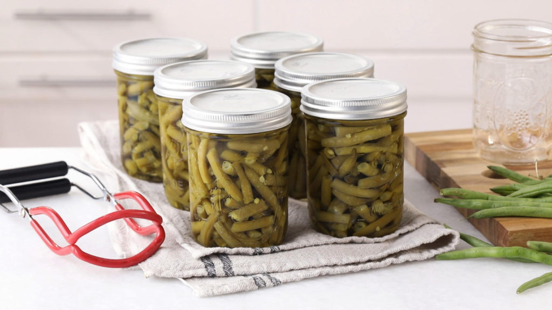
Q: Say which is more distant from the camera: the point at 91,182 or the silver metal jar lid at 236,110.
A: point at 91,182
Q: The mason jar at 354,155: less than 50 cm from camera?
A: Nope
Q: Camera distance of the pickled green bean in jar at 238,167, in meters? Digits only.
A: 0.816
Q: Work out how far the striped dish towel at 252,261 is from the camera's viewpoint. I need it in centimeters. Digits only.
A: 82.7
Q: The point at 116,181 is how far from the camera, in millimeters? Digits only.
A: 1031
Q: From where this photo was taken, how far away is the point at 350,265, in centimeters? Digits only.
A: 83.1
